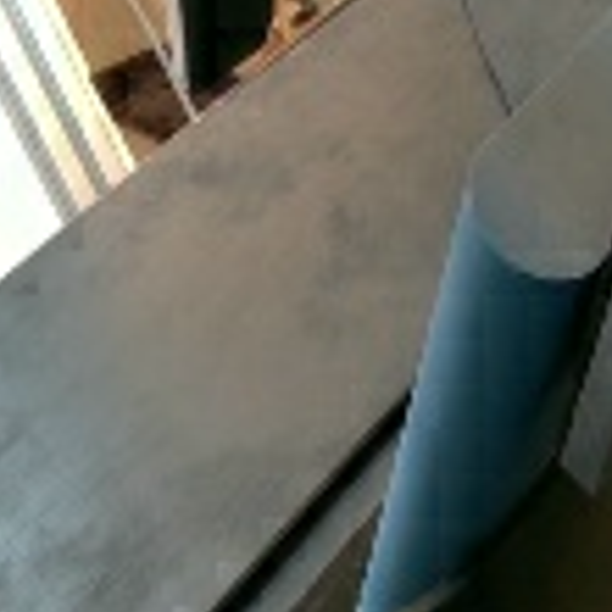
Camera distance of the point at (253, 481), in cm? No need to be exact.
Roughly 39 centimetres from the viewpoint.
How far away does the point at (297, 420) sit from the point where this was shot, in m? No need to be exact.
Approximately 0.41 metres.
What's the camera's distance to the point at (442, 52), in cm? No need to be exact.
56 centimetres.
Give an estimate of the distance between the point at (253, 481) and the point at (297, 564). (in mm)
That's roughly 40 millimetres.
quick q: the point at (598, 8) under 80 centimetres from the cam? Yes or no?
yes
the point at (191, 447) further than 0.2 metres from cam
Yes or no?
yes
